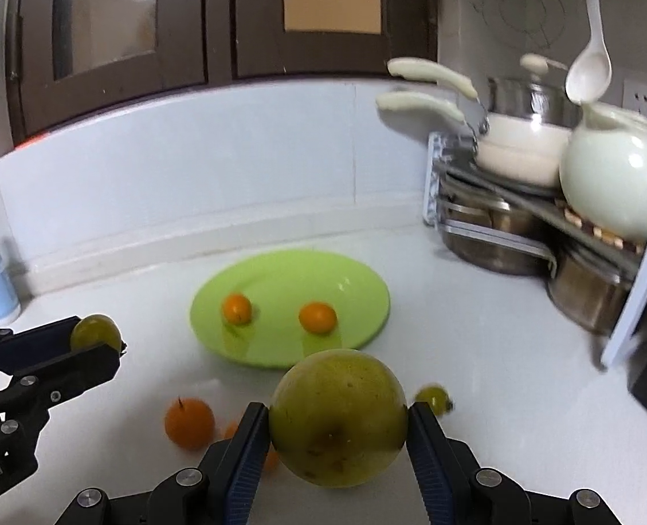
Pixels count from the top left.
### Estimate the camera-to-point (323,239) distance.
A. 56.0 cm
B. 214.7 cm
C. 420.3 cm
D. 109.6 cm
A

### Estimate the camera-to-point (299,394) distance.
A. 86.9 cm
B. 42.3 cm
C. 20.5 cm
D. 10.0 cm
D

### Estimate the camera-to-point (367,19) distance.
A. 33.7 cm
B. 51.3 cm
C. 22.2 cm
B

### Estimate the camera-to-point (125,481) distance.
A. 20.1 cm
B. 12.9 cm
A

